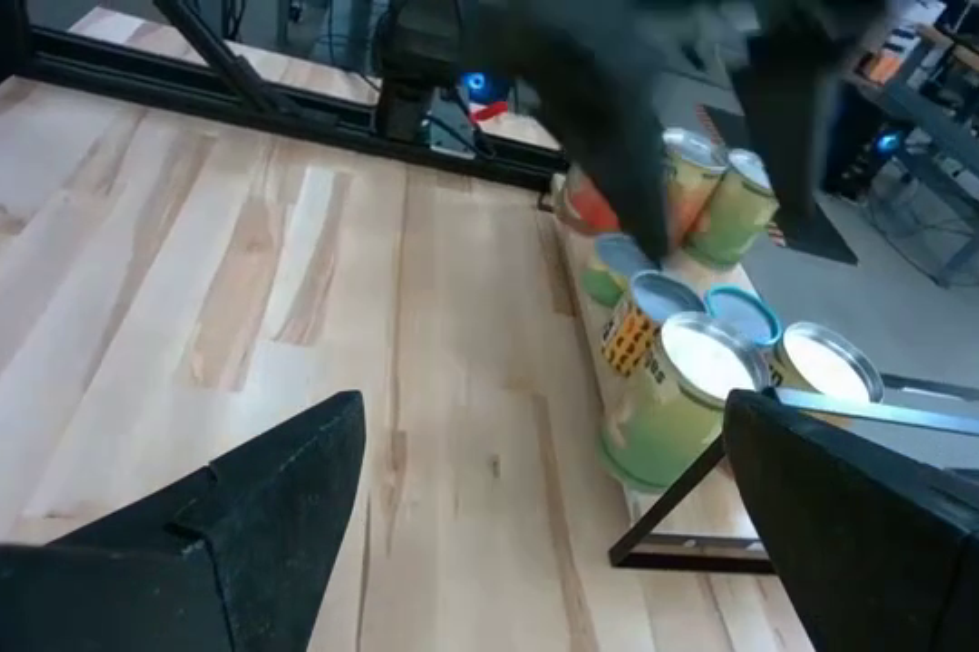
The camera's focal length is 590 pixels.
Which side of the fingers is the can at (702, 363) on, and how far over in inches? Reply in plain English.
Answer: Measured sideways from the fingers, the position of the can at (702, 363) is 4.0 inches to the right.
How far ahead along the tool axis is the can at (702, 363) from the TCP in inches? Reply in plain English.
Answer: Looking down the gripper's axis, the fingertips are behind the can at (702, 363) by 8.2 inches.
